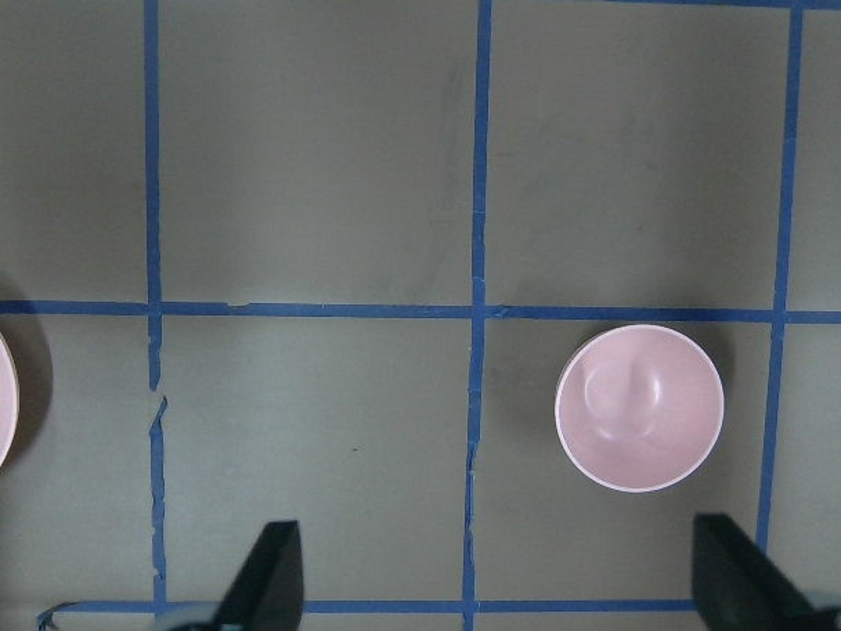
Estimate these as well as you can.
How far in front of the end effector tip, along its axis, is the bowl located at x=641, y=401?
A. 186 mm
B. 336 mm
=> B
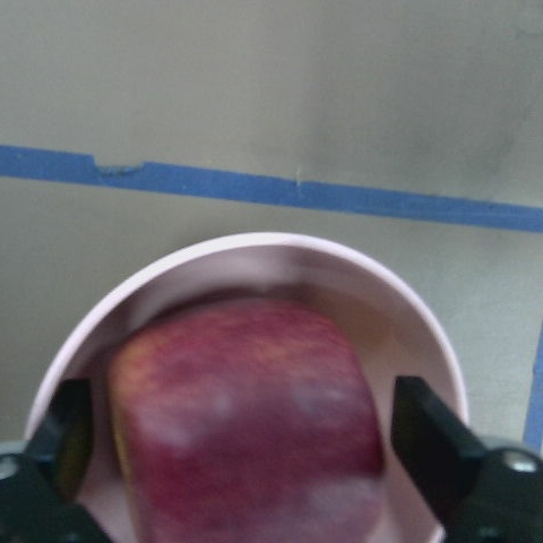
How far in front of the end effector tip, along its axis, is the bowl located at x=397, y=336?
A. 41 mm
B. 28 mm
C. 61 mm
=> A
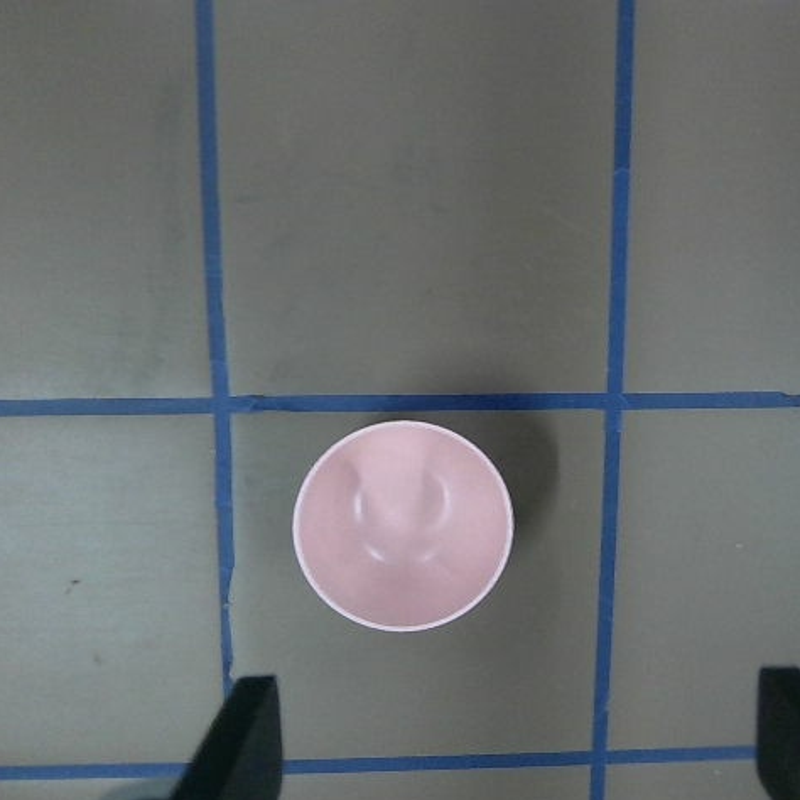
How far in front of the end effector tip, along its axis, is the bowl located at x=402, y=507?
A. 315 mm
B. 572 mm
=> A
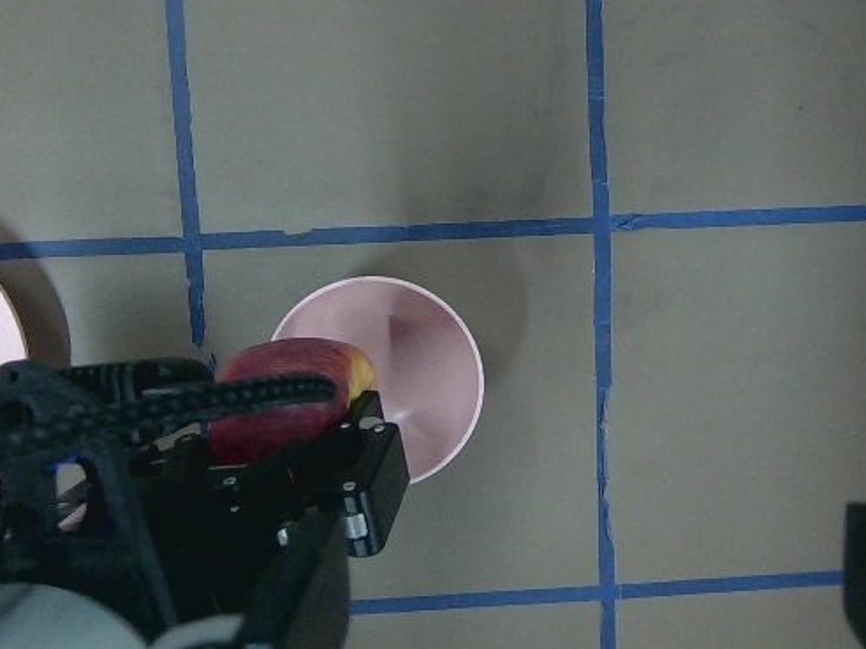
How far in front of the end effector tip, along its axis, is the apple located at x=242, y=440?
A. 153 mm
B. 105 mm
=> A
